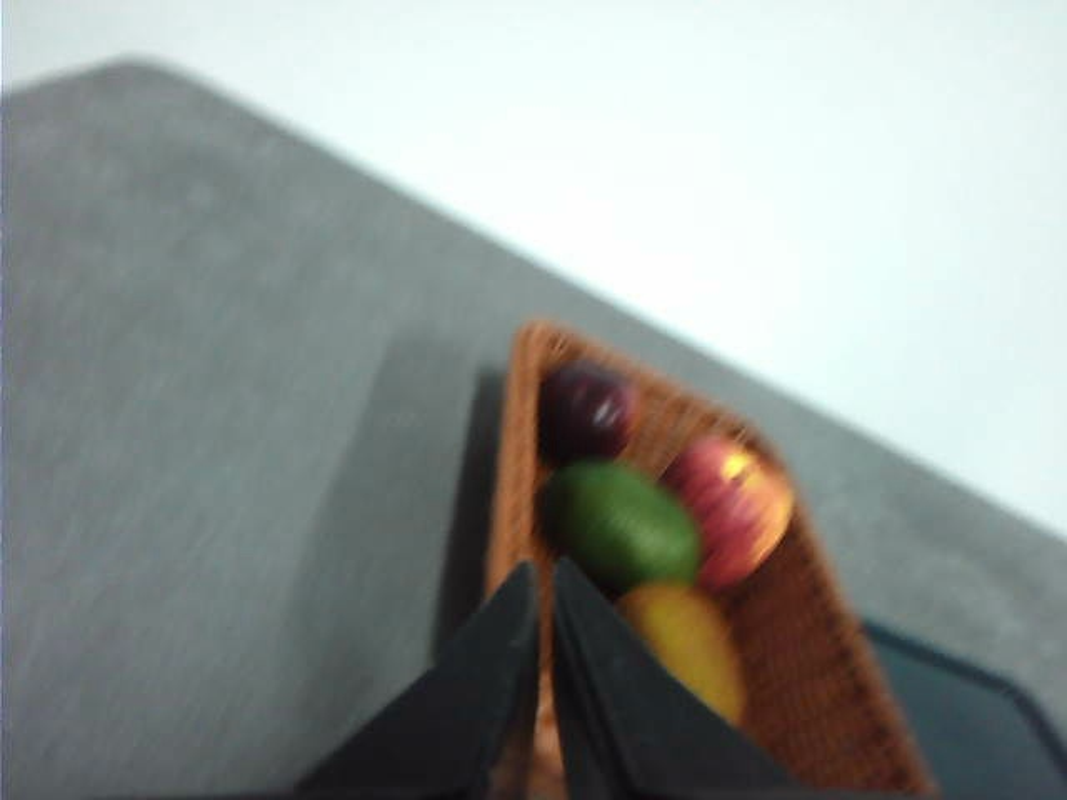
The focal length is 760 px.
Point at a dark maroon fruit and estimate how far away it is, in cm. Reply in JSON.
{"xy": [582, 412], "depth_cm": 41.5}
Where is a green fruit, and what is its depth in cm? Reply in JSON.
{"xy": [626, 522], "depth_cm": 35.1}
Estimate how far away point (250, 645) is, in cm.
26.6
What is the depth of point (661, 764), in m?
0.07
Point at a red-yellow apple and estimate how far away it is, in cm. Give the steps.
Location: (734, 504)
Endpoints: (709, 436), (756, 568)
Size in pixels = √((756 − 709)² + (568 − 436)²) = 140 px
Actual size ≈ 7.5 cm
Distance = focal length × actual size ÷ size in pixels = 760 × 7.5 ÷ 140 = 40.7 cm
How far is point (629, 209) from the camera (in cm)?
72.0
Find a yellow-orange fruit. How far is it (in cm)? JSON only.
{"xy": [686, 642], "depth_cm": 30.0}
